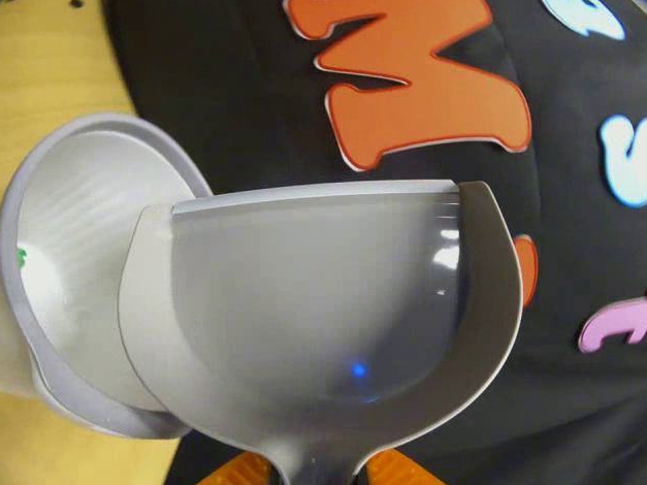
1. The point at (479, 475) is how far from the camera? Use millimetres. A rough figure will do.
Around 366 mm.
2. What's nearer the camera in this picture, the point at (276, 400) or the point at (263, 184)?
The point at (276, 400).
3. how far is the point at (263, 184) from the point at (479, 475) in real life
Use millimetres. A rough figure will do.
Around 637 mm.
